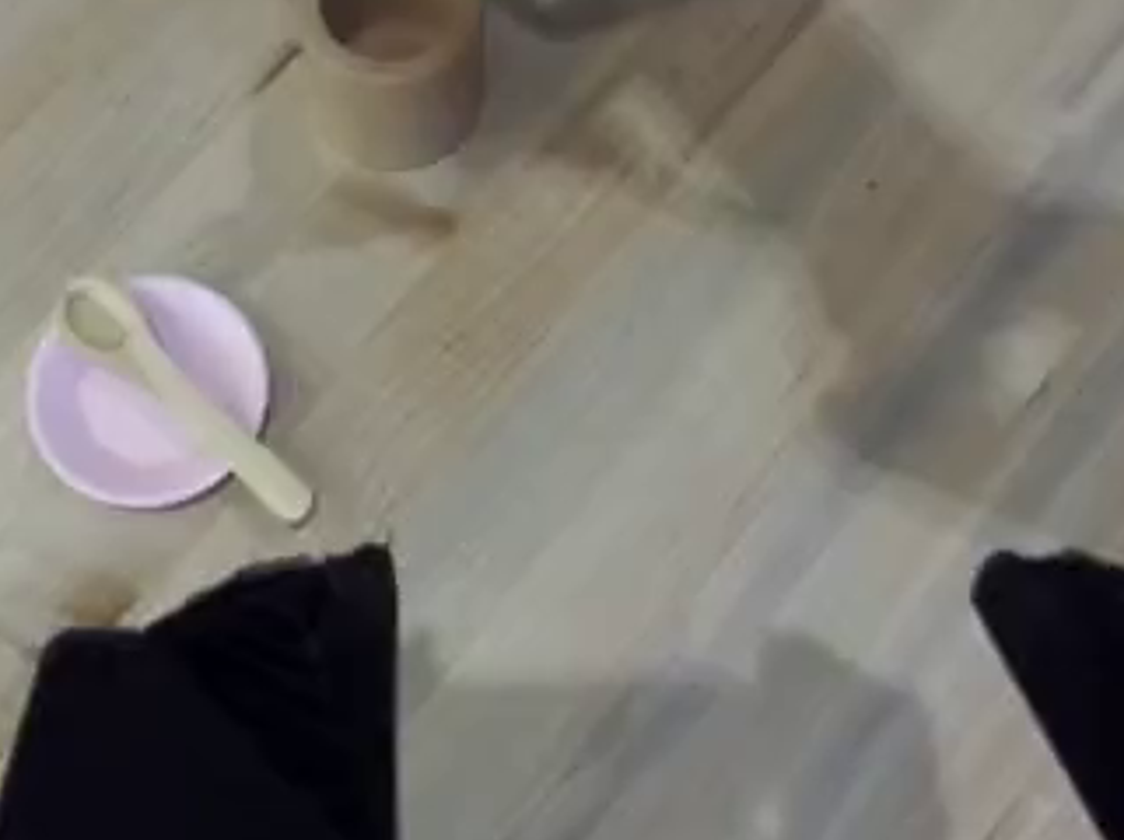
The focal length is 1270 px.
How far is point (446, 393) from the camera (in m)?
0.424
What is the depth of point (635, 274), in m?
0.432
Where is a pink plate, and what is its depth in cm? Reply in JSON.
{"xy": [117, 453], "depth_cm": 41.8}
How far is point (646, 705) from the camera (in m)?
0.397
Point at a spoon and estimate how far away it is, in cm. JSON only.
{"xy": [103, 320], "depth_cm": 42.0}
